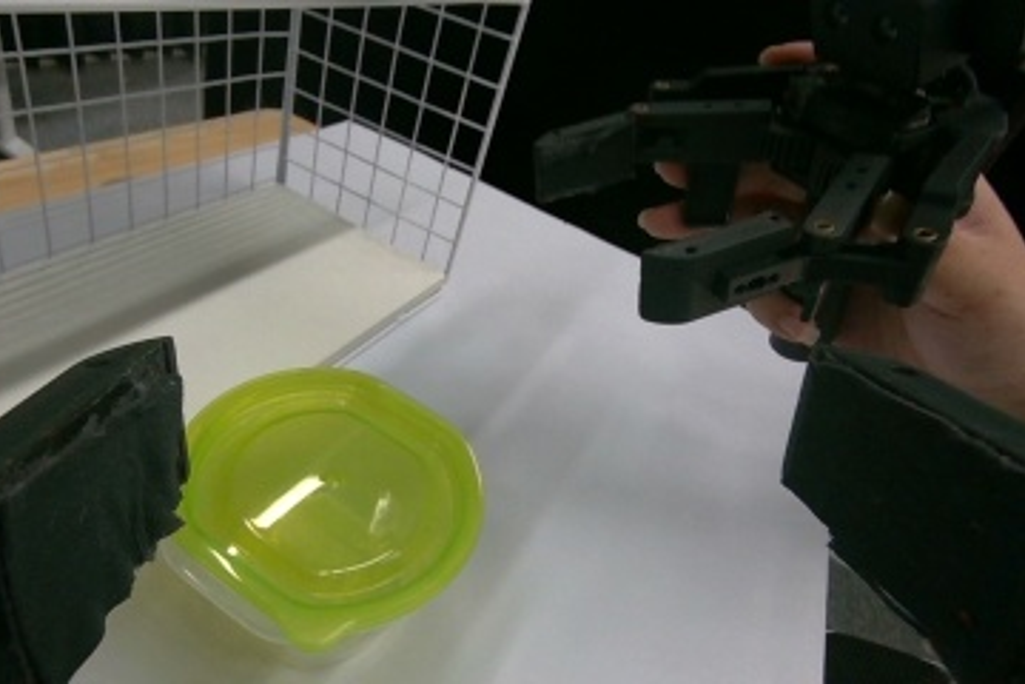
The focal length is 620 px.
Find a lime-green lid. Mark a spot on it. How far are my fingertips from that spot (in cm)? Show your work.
Where the fingertips would meet: pixel (483, 377), depth ≈ 11.2 cm
Lime-green lid: pixel (331, 505), depth ≈ 20.5 cm
Ahead = object depth − fingertip depth = 20.5 − 11.2 = 9.3 cm
Right of the fingertips ≈ -4.1 cm
Down from the fingertips ≈ 4.8 cm
Total distance = √(ahead² + right² + down²) = √(9.3² + (-4.1)² + 4.8²) = 11.2 cm
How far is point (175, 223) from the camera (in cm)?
38.6
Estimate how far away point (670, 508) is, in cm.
32.1
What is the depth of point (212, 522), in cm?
18.5
